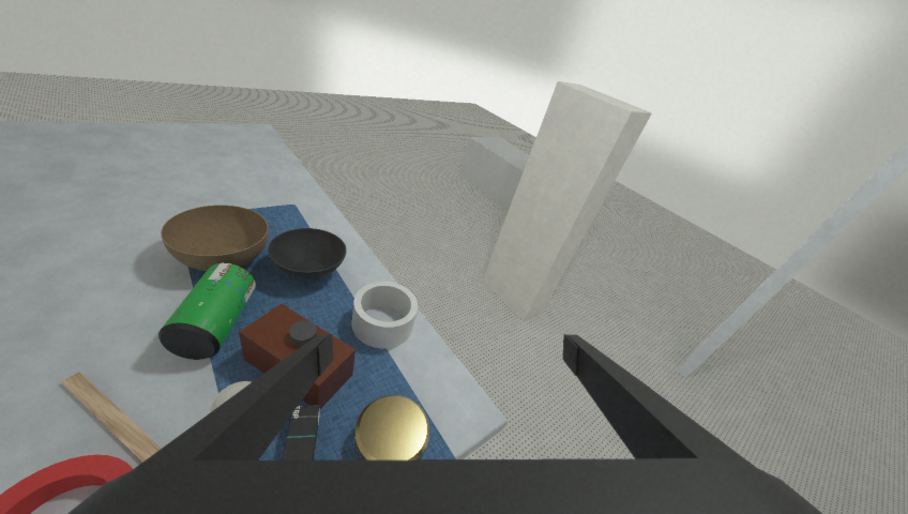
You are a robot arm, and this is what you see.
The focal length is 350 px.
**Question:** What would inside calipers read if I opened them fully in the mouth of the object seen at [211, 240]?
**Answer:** 138 millimetres

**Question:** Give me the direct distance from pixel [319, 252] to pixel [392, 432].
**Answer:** 360 millimetres

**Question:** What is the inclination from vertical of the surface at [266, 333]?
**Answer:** 90 degrees

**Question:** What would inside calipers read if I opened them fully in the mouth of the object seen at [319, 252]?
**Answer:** 116 millimetres

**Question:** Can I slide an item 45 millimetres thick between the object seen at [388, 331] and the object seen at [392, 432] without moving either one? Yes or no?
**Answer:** yes

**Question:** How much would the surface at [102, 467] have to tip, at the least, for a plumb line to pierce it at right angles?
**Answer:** 0 degrees

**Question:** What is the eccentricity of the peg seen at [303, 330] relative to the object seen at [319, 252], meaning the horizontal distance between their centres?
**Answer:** 189 millimetres

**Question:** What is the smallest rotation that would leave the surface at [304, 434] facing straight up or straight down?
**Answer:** 0 degrees

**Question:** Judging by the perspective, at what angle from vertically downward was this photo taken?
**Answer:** 55 degrees

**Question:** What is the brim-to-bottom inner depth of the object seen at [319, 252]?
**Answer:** 46 millimetres

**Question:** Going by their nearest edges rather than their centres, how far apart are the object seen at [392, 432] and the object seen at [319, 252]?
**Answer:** 225 millimetres

